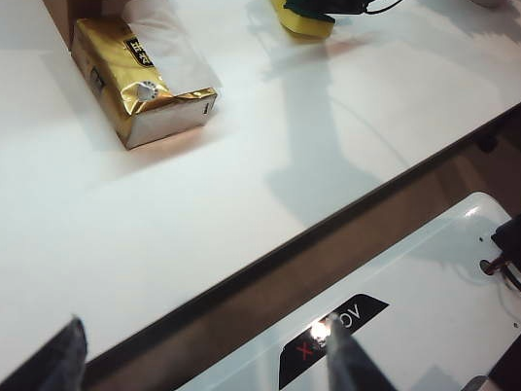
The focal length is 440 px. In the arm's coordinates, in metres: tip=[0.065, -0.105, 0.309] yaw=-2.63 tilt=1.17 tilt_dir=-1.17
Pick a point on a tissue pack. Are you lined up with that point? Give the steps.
Tissue pack: pixel (146, 113)
Spot straight below the gripper: below the image
Error right in the image ~ -0.034 m
Error up in the image ~ 0.266 m
Image right, in the arm's axes = (cos(yaw), sin(yaw)) = (cos(-2.63), sin(-2.63)) = (-0.872, -0.490)
Image up, in the arm's axes = (-sin(yaw), cos(yaw)) = (0.490, -0.872)
Move = error right * image right + error up * image up = -0.034 * (-0.872, -0.490) + 0.266 * (0.490, -0.872) = (0.160, -0.215) m
Target = tip + move = (0.065, -0.105) + (0.160, -0.215) = (0.225, -0.320) m
Length of the move = sqrt(0.160**2 + (-0.215)**2) = 0.268 m
Lined up (within 0.02 m)? 0.268 >= 0.02, so no
